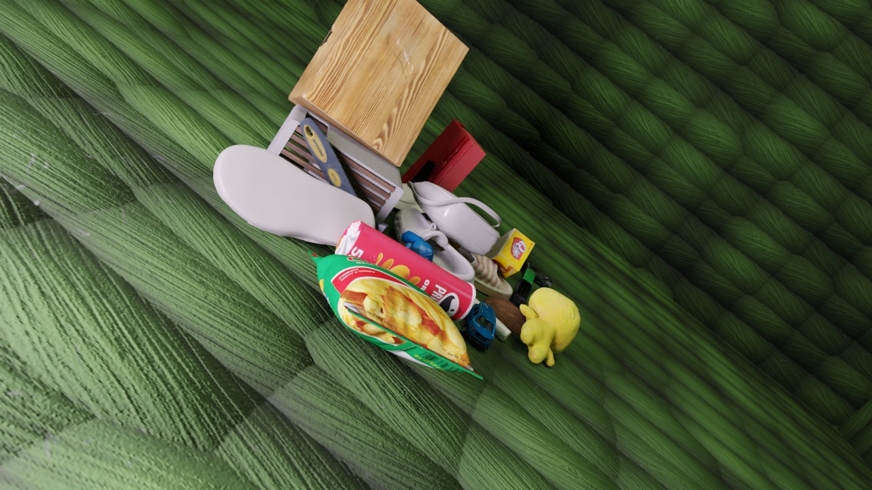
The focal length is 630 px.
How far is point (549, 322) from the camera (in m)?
1.17
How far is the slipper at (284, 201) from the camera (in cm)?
94.1
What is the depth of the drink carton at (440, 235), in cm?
144.7
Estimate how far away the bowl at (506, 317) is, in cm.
126.2
